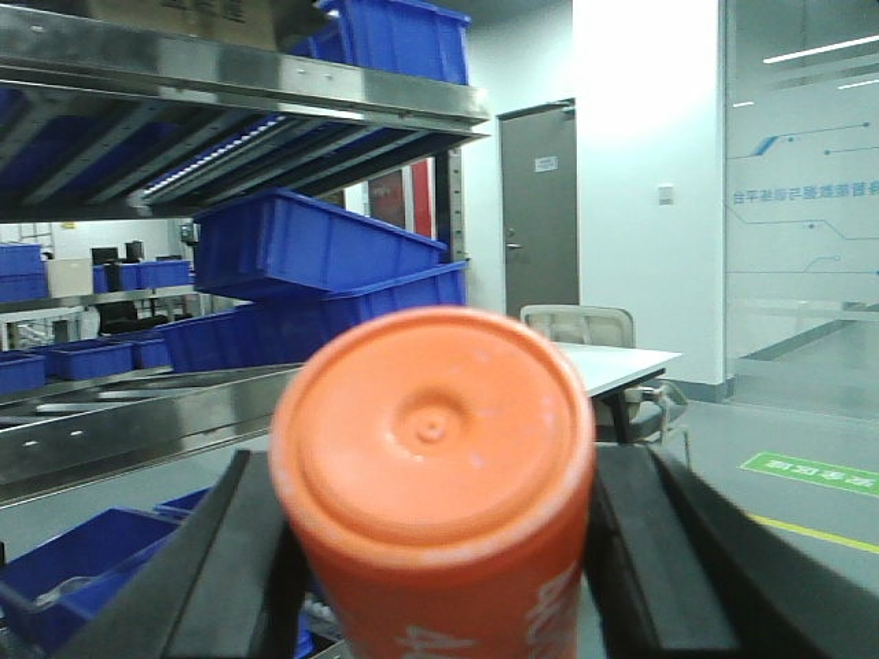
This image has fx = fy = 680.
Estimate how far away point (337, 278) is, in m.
1.050
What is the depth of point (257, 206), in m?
1.050
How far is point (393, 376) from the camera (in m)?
0.096
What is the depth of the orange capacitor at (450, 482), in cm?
8.7
